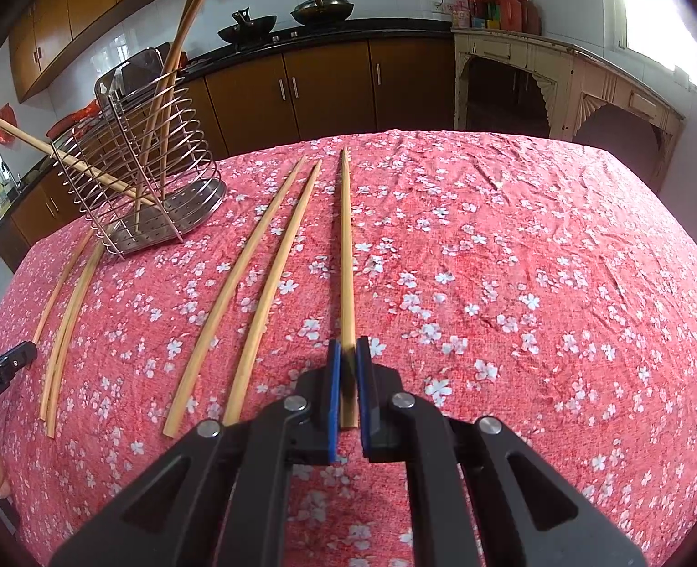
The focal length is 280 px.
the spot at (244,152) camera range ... 124.0 cm.
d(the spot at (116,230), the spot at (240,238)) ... 16.9 cm.
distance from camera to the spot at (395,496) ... 8.7 cm.
